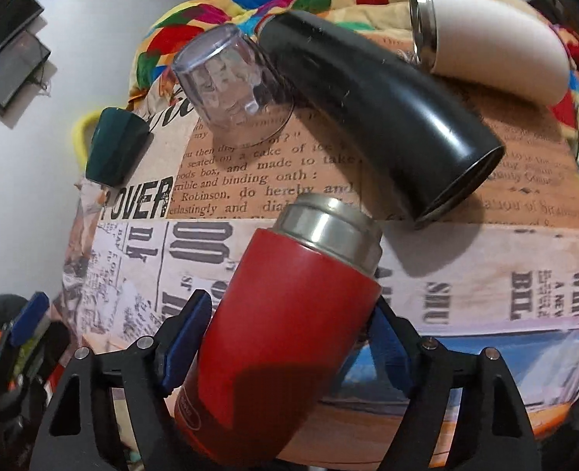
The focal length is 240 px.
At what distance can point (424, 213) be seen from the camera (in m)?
0.09

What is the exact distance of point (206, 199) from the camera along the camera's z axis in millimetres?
177

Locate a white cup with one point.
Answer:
(493, 39)

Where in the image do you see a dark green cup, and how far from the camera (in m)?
(114, 152), 0.207 m

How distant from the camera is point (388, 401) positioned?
99mm

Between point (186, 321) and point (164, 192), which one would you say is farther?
point (164, 192)

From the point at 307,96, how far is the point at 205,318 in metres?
0.14

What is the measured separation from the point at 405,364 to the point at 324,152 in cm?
13.4

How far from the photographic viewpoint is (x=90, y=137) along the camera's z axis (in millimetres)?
861

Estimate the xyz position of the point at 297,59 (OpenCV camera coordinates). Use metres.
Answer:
(0.006, -0.113, 0.124)

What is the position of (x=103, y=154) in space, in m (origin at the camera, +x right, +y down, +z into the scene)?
(-0.210, -0.092, 0.200)

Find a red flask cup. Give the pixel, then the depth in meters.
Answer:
(276, 334), 0.076 meters

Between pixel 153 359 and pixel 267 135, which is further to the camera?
pixel 267 135

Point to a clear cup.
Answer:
(230,90)

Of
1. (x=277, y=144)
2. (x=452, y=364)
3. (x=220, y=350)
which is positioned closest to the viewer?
(x=452, y=364)

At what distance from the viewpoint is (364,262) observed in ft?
0.28

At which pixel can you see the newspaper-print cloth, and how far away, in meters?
(466, 280), 0.103 meters

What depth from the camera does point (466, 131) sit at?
6.7 centimetres

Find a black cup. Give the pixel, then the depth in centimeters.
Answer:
[381,132], 9.0 centimeters

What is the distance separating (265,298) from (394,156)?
0.247 ft

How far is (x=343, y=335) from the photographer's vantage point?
0.08m

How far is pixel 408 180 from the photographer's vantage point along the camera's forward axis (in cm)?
8.6

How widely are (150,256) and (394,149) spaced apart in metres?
0.20
